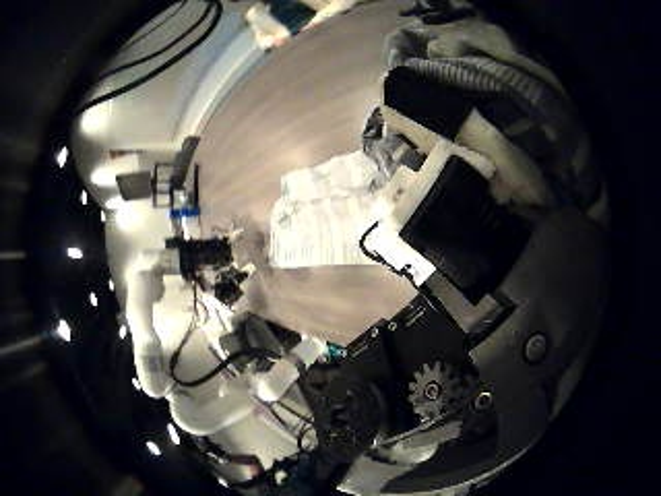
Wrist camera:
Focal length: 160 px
| camera depth of the point at (366,191) (millimetres) | 297 |
| depth at the point at (267,379) (millimetres) | 388 |
| d(the point at (306,354), the point at (345,259)) (millimetres) | 442 |
| the point at (306,354) observed depth (millimetres) | 519 |
| the point at (366,191) ↔ the point at (308,193) distance (millimetres) | 145 |
| the point at (215,207) depth estimate (millimetres) | 740 |
| the point at (356,251) z-depth (millimetres) | 329 |
| the point at (308,193) depth (from camera) (millimetres) | 372 |
